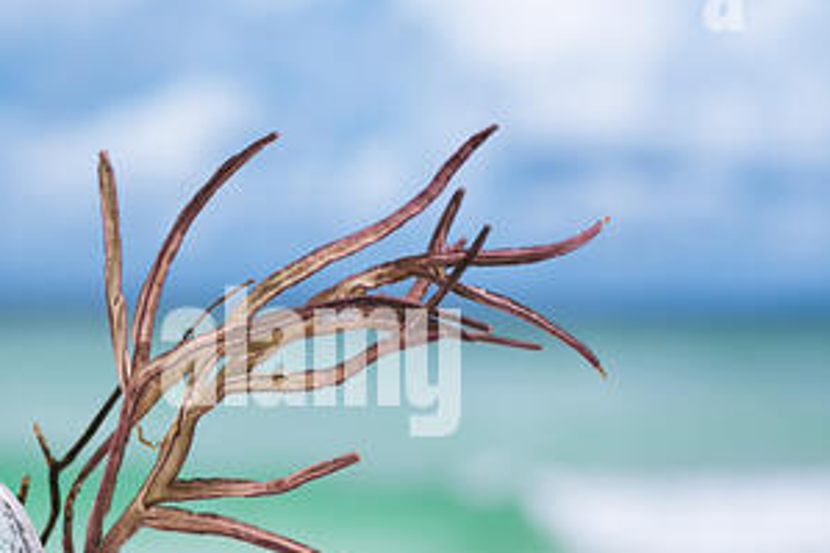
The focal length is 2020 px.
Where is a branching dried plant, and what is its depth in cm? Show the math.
Position in the image: (251, 354)
Endpoints: (45, 526), (606, 220)
Span in pixels = √((606 − 45)² + (526 − 220)²) = 639 px
Actual span ≈ 13.8 cm
Depth = focal length × actual span ÷ span in pixels = 2020 × 13.8 ÷ 639 = 43.6 cm
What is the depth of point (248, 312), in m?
0.436
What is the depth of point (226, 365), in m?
0.436
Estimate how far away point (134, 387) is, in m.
0.439
